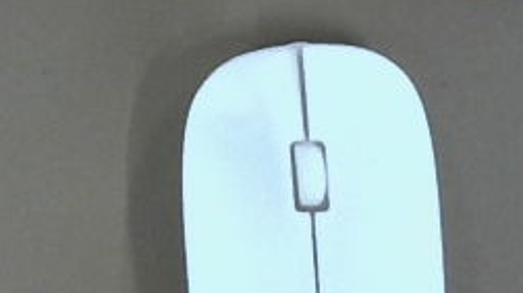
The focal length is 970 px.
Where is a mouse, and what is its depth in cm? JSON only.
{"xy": [310, 163], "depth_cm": 20.9}
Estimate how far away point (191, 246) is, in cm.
21.2
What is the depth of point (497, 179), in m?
0.23
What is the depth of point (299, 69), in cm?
21.1
